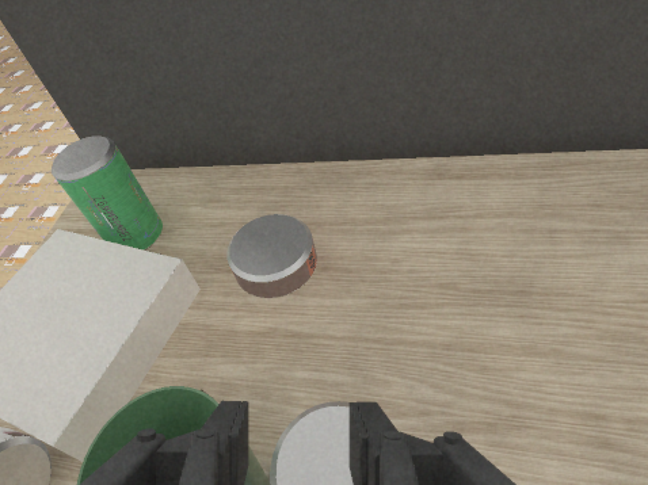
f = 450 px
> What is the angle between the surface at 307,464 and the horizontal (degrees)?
0°
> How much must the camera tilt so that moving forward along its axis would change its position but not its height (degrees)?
48°
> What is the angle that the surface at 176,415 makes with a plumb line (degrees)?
3°
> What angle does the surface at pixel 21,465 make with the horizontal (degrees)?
90°
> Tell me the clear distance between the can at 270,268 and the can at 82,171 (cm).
10.8 cm
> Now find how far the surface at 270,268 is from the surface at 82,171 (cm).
19.9 cm
